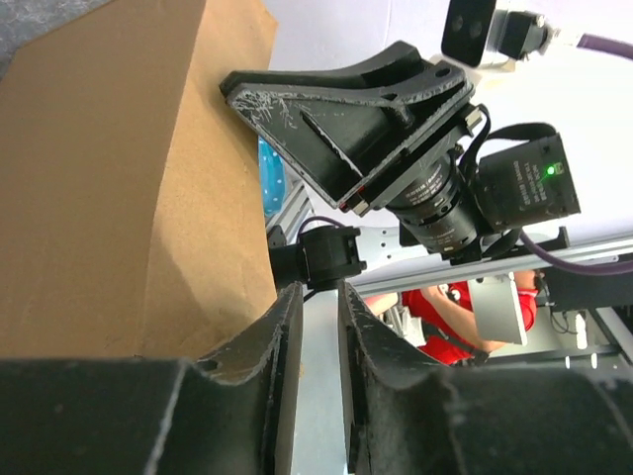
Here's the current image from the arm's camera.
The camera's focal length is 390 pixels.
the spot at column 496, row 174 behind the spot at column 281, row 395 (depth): 18.4 centimetres
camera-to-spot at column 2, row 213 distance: 17.5 centimetres
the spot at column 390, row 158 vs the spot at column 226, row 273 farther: the spot at column 390, row 158
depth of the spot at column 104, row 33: 22.0 centimetres
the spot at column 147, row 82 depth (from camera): 18.1 centimetres
